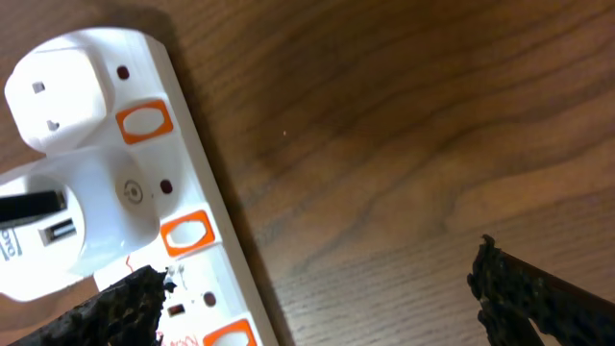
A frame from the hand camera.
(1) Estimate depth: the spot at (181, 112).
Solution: 149 mm
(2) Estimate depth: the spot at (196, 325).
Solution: 140 mm
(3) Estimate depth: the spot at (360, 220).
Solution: 151 mm
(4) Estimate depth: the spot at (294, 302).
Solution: 159 mm
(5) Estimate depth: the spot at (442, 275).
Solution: 147 mm
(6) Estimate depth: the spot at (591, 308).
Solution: 63 mm
